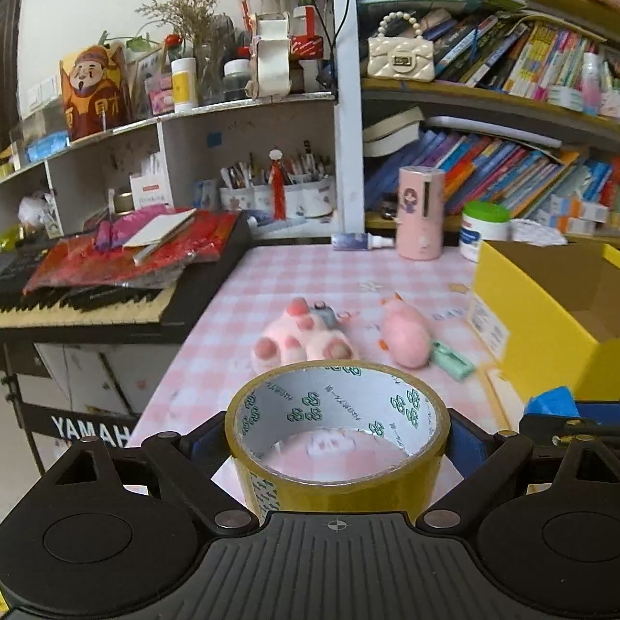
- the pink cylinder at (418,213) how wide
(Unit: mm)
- 83 mm
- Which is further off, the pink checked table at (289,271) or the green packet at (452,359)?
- the pink checked table
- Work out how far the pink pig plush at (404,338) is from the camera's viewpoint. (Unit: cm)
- 37.0 cm
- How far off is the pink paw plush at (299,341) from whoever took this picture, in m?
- 0.335 m
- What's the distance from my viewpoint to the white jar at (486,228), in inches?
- 22.9 in
